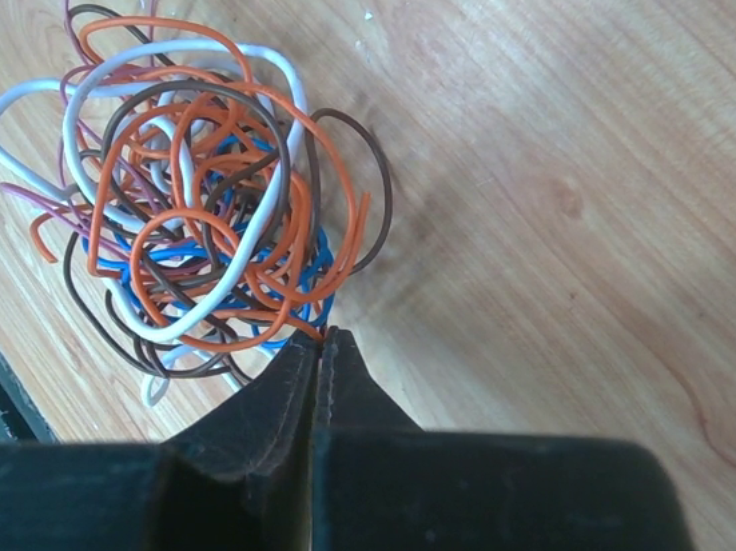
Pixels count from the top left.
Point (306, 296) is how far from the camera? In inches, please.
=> about 4.9 in
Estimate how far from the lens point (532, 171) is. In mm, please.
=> about 127 mm
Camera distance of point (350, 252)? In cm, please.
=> about 13.8 cm
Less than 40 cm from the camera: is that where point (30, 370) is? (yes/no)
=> yes
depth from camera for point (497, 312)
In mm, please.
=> about 140 mm
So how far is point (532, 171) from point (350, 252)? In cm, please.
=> about 4.5 cm
